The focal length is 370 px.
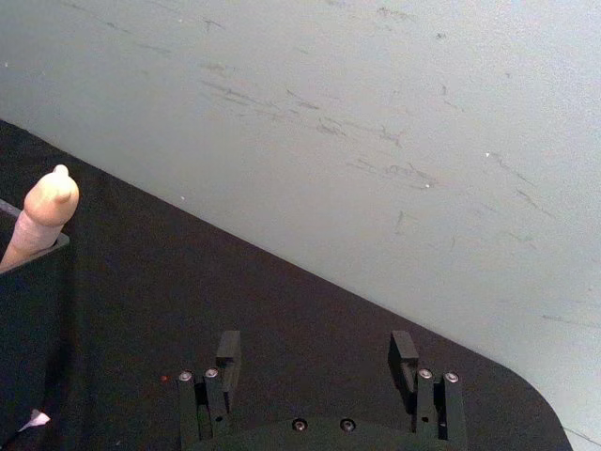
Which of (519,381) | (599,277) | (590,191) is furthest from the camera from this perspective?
(519,381)

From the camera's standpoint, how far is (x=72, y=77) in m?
0.460

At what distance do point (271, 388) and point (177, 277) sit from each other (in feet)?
0.462

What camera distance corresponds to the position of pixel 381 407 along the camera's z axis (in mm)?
314

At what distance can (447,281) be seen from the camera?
0.417 metres

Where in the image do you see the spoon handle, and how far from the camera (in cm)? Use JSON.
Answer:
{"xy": [45, 215], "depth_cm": 14.7}

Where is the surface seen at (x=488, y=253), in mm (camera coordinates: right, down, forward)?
(202, 29, 392)

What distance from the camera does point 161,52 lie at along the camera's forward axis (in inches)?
16.37

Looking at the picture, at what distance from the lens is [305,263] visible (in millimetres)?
461

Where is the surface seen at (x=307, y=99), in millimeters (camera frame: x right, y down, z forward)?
(9, -133, 389)

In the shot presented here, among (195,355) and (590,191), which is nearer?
(195,355)

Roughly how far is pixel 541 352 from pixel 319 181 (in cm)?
31.8

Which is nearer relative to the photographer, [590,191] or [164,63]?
[590,191]

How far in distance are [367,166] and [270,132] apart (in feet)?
0.374

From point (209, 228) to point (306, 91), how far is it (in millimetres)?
193

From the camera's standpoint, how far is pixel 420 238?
16.05 inches

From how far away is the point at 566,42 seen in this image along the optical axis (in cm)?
30.8

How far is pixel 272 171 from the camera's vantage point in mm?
429
